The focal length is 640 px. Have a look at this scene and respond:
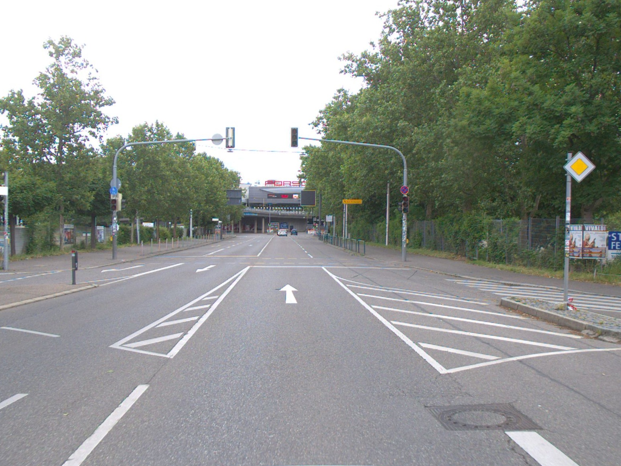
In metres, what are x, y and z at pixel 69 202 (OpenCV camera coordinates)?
(-13.27, -1.60, 35.32)

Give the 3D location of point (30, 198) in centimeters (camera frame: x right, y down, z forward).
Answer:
(-1302, -152, 2982)

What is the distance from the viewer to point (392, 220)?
59999 millimetres

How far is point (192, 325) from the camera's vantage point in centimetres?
1068

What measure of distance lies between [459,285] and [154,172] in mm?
40772

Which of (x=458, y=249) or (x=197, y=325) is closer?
(x=197, y=325)

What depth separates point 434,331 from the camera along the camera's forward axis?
10.2m

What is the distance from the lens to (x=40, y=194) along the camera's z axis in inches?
1198

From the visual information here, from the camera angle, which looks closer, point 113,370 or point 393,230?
point 113,370

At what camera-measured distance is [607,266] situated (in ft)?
78.7

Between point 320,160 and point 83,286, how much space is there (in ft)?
185

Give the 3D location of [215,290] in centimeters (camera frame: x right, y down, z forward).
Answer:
(-248, 142, 1672)

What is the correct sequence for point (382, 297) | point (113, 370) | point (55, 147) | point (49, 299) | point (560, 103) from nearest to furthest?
point (113, 370)
point (49, 299)
point (382, 297)
point (560, 103)
point (55, 147)

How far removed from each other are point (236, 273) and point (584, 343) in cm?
1549

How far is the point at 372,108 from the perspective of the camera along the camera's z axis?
136 ft

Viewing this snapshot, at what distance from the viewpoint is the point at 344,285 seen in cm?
1836

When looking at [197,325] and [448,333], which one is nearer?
[448,333]

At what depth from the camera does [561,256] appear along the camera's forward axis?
2519 cm

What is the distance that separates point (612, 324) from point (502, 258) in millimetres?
21146

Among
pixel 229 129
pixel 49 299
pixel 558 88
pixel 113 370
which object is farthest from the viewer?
pixel 229 129

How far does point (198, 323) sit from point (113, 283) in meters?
8.72

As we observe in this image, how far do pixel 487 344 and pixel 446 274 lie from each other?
52.9ft

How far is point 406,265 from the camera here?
100 ft
